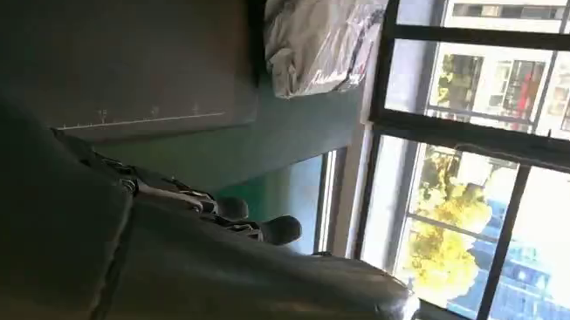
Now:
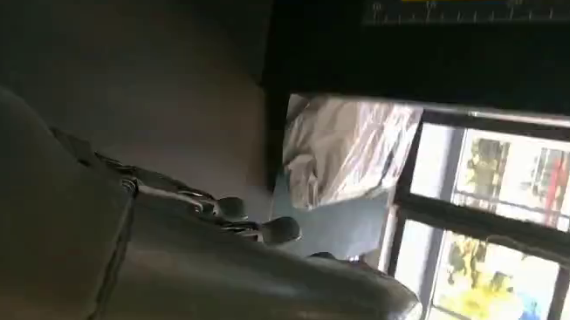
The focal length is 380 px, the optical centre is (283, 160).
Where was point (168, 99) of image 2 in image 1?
out of view
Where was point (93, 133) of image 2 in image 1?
[110, 26]
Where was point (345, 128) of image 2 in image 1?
[318, 25]
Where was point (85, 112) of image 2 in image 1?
[102, 8]
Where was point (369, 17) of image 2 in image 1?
out of view
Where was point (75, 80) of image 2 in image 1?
out of view
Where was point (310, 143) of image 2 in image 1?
[289, 39]
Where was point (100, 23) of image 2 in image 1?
out of view
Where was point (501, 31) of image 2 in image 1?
out of view
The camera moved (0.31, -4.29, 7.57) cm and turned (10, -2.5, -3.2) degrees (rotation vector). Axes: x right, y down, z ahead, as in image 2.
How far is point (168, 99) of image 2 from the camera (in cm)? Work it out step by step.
Same point in image 1: out of view, so can't triangulate
Depth ≈ 28.8 cm
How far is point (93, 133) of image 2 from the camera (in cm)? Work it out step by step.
Same point in image 1: (110, 26)
Lens distortion: small
With the camera's turn undone = (110, 26) rotated by (-10, 2.5, 3.2) degrees = (142, 90)
Shift in x = 142 - 93 = 49 px
Pixels from centre = 142 - 283 = -141 px
Depth = (focal length · move right - pixels from centre · move ahead) / shift = (380 · 0.31 - (-141) · 7.57) / 49 = (117.8 - (-1067.37)) / 49 = 1185.17 / 49 = 24.2 cm
